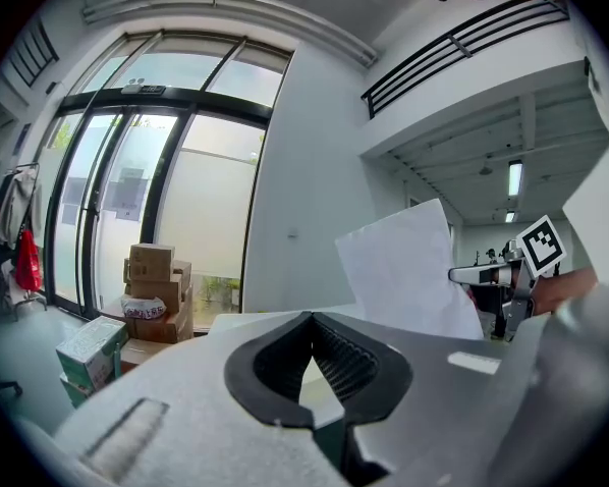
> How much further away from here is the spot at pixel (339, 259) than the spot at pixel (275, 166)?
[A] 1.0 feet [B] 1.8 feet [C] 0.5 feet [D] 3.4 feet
A
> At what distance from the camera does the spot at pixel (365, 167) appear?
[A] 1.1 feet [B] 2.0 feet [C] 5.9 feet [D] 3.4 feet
C
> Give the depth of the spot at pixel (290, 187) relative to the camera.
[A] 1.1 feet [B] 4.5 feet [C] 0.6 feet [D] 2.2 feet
B
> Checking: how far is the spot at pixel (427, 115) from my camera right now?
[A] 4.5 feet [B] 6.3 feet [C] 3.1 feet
C
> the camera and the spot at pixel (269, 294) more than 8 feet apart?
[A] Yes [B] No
B
